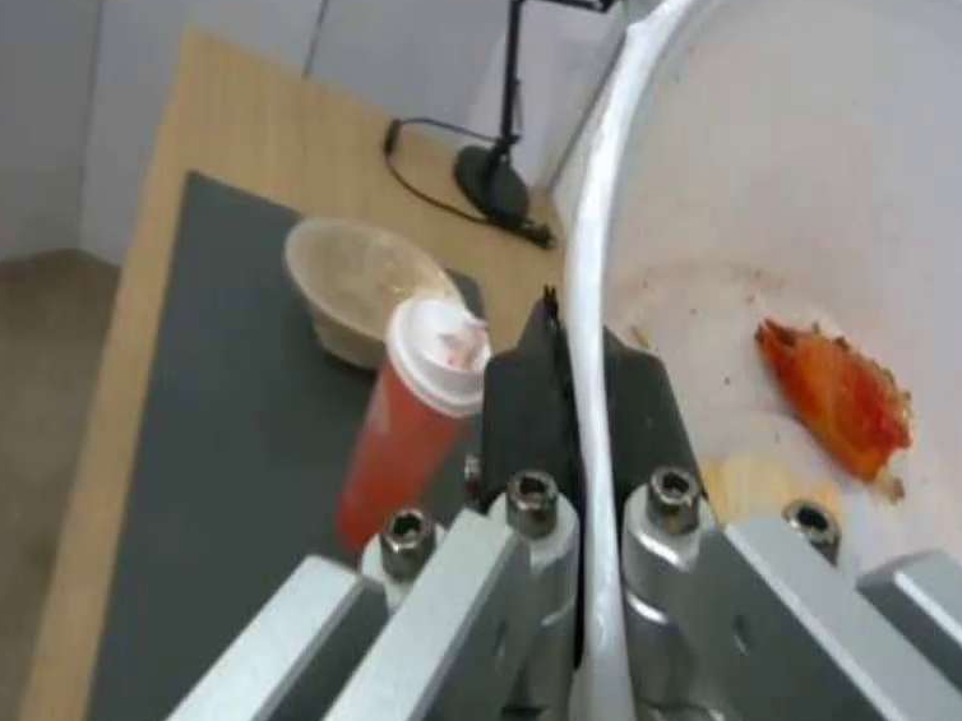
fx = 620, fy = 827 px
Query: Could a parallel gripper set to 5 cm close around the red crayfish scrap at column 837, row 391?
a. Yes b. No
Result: a.
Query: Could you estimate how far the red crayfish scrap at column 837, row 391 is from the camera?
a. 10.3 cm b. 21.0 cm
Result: b.
